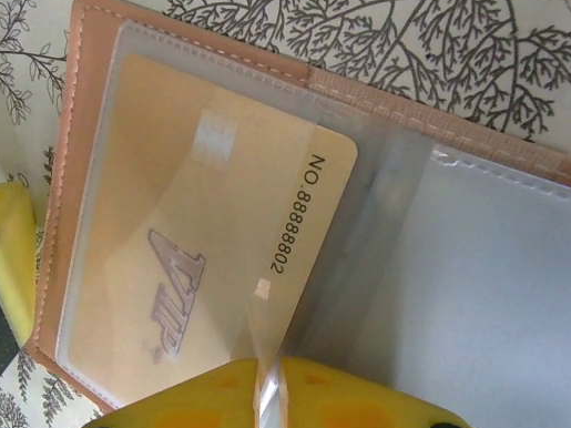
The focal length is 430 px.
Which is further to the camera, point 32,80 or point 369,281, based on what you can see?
point 32,80

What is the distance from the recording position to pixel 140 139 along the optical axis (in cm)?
10.2

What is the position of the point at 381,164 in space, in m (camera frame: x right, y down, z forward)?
(0.018, -0.009, 0.082)

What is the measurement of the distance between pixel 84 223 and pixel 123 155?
0.024m

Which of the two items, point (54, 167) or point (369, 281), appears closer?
point (369, 281)

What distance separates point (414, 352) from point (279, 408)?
35 mm

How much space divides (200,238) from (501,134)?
65 mm

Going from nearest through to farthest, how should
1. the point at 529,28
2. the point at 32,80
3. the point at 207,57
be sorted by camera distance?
the point at 529,28 < the point at 207,57 < the point at 32,80

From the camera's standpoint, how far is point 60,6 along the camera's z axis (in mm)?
105

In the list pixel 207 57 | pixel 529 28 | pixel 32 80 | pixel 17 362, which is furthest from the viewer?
pixel 17 362

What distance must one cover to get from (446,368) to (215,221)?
0.056 meters

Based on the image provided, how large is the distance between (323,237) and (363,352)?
1.00 inches

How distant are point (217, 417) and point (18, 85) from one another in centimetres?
10.5

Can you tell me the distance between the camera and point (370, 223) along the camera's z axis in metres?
0.085

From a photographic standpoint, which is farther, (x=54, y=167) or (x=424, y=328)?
(x=54, y=167)

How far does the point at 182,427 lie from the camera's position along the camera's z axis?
0.068 metres

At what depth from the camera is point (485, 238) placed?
77 millimetres

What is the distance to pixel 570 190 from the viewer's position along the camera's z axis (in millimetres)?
72

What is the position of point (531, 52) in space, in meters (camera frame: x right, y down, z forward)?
(0.040, -0.026, 0.071)

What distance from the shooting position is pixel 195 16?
0.092m

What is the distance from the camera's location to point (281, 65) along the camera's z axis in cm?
8.6

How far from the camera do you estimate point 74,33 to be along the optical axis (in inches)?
4.10

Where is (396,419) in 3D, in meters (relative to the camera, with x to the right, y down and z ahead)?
(0.017, 0.031, 0.066)
